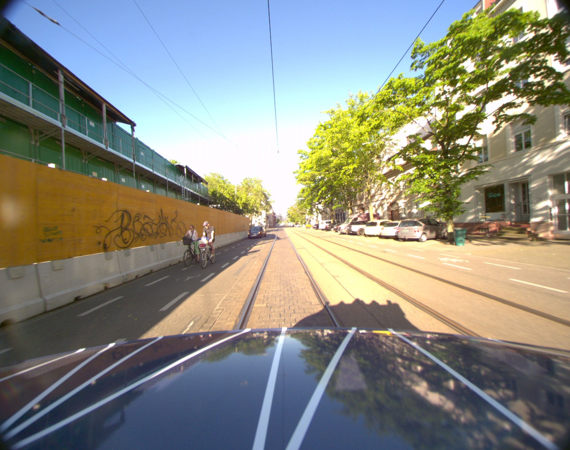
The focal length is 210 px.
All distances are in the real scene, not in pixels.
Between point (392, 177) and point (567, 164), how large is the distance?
16172mm

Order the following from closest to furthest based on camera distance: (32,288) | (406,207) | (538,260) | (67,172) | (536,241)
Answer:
(32,288) < (538,260) < (67,172) < (536,241) < (406,207)

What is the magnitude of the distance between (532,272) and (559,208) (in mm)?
9199

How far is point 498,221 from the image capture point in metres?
14.0

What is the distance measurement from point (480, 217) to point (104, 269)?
21490 mm

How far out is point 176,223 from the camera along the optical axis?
9748mm

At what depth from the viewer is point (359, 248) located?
12647 millimetres

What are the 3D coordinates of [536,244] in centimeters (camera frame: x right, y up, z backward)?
(1339, -102, -1094)

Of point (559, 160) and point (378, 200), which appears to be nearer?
point (559, 160)

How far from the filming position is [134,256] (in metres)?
6.90

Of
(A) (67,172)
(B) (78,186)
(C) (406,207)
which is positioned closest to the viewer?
(B) (78,186)

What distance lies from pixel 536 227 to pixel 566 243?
1316 mm

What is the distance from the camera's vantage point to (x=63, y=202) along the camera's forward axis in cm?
466

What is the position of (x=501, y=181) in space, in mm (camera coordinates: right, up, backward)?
(13968, 2839, -13290)

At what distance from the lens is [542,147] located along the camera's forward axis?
36.3 feet

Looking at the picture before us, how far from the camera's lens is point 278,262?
893cm

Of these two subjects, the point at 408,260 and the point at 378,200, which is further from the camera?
the point at 378,200

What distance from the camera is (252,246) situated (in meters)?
16.5

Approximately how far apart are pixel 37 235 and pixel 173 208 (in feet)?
17.8

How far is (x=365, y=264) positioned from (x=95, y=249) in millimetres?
8600

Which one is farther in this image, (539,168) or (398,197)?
(398,197)

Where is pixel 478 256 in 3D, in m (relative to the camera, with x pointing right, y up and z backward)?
(8.27, -1.36, -8.78)

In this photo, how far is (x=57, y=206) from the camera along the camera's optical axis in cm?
456
